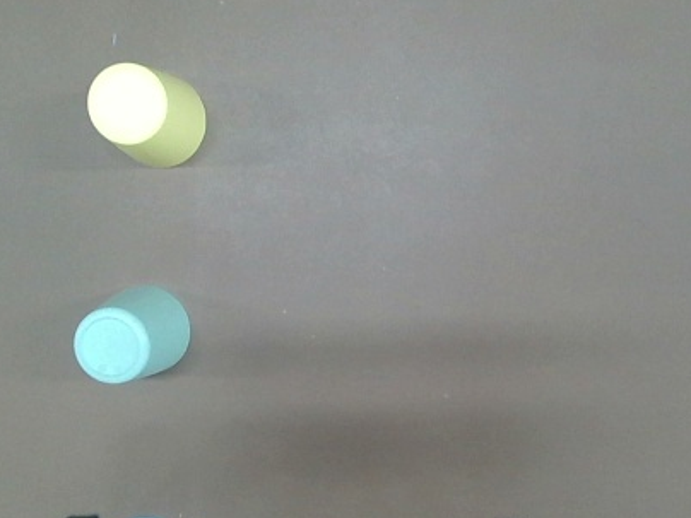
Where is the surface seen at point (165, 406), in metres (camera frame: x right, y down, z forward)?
(-0.155, 0.127, 0.564)

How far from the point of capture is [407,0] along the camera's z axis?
54.3cm

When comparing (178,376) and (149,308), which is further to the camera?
(178,376)

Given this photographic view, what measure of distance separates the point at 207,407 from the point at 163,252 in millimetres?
138

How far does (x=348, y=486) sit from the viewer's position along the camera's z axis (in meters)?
0.565

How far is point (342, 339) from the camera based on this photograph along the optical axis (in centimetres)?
55.8

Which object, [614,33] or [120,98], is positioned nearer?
[120,98]

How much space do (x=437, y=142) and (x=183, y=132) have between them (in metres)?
0.202

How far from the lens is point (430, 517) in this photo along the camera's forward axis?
56.5cm

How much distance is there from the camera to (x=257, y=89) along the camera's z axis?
0.549 m

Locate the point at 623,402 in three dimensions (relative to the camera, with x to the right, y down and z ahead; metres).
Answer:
(0.237, 0.123, 0.557)

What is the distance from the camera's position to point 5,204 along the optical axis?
0.557 meters

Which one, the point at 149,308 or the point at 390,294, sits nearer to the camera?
the point at 149,308

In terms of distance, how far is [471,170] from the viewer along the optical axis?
54.9cm

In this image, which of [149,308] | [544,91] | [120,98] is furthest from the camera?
[544,91]

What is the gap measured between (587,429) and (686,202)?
20.8 cm

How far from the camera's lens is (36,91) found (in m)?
0.552

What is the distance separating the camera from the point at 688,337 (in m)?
0.553

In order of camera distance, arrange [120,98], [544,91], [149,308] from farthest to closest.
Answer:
[544,91], [149,308], [120,98]

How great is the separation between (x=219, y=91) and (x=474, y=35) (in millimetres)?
212

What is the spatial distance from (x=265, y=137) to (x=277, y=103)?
0.096ft

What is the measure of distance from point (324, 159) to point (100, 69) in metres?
0.198

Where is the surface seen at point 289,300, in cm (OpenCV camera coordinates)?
(-4.7, 3.5, 55.7)
